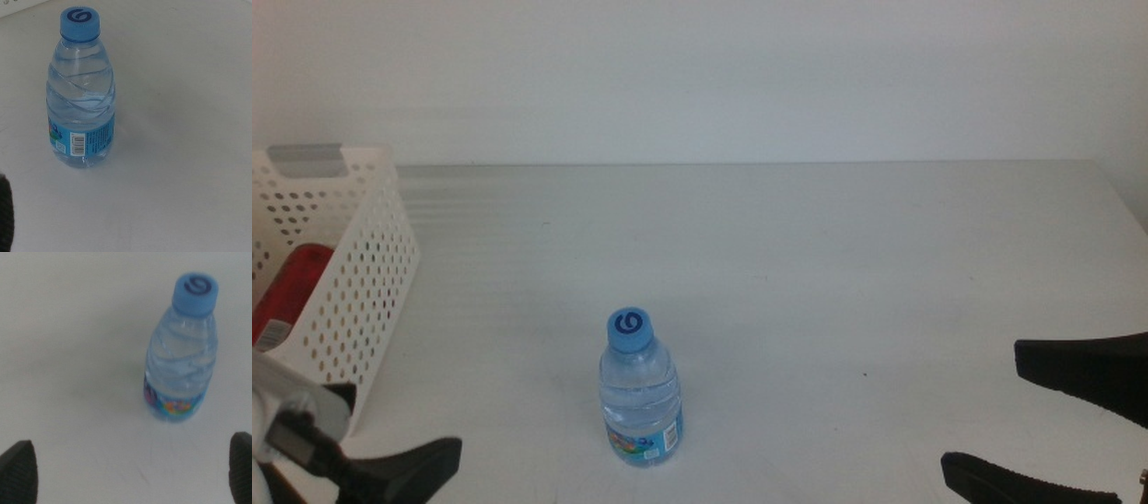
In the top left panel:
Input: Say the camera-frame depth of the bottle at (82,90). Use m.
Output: 0.349 m
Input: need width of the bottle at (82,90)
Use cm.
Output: 5.9 cm
